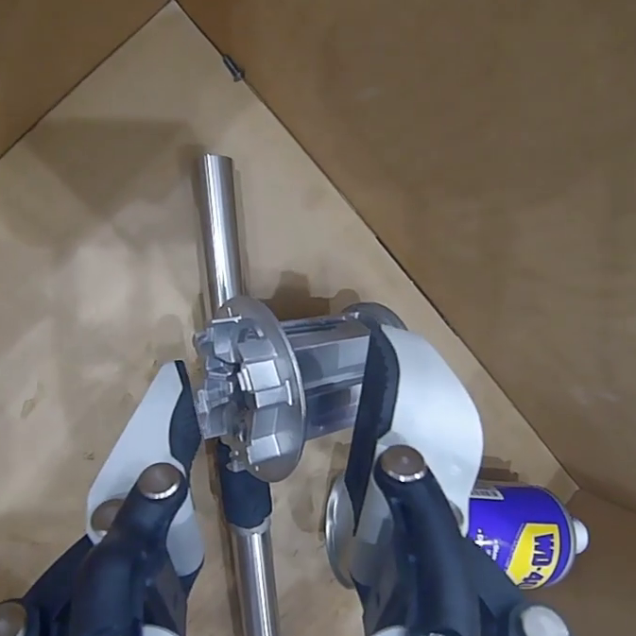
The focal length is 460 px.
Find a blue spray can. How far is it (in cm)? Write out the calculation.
Pixel: (521, 531)
Opposite edges: (484, 487), (567, 572)
Size in the image = sqrt((567 - 484)^2 + (572 - 487)^2) = 119 px
Physical size ≈ 4.7 cm
Depth = focal length * physical size / size in the image = 460 * 4.7 / 119 = 18.2 cm
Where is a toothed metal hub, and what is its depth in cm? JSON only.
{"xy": [256, 401], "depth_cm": 11.4}
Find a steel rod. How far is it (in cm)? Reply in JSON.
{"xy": [221, 221], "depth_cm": 15.9}
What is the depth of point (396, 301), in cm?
19.7
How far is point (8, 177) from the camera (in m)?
0.153
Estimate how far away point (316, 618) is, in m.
0.206
